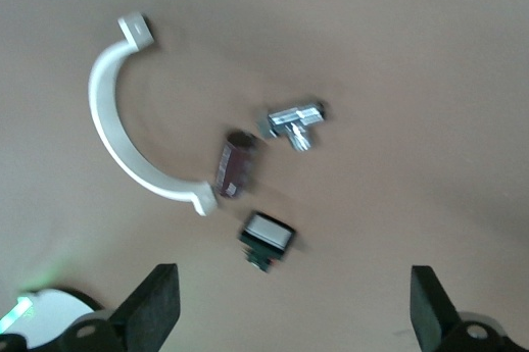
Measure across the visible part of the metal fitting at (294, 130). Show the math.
True size ≈ 3.8 cm
Edge pixels: (289, 108), (299, 150)
Apparent size = √((299 - 289)² + (150 - 108)²) = 43 px
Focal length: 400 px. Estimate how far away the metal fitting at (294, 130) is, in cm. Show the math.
Depth = focal length · true size / apparent size = 400 · 3.8 / 43 = 35.3 cm
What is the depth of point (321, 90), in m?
0.335
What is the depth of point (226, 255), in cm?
45.1
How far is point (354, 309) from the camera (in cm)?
42.9
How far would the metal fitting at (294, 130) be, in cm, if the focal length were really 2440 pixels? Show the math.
Depth = focal length · true size / apparent size = 2440 · 3.8 / 43 = 215.6 cm
